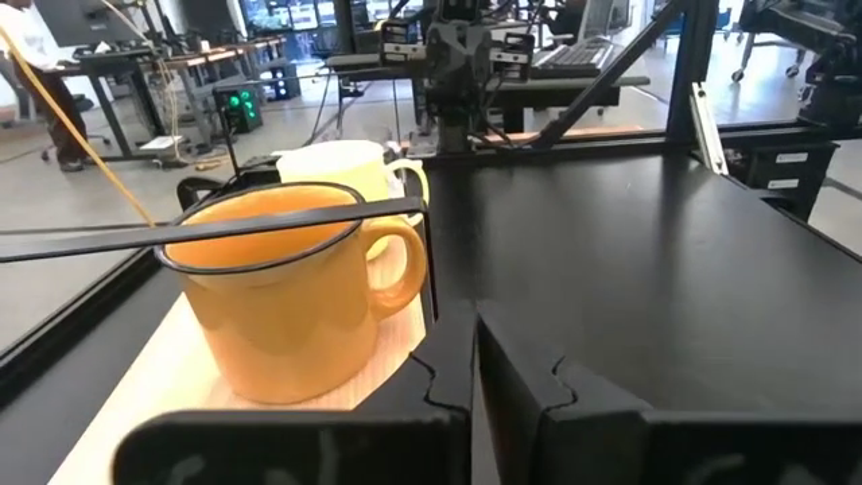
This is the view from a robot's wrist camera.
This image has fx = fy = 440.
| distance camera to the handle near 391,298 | 28.6 cm |
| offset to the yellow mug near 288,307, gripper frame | 8.4 cm to the left, 4.8 cm down, 9.8 cm forward |
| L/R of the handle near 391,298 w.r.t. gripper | Left |
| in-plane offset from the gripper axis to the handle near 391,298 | 3.9 cm to the left, 7.4 cm down |
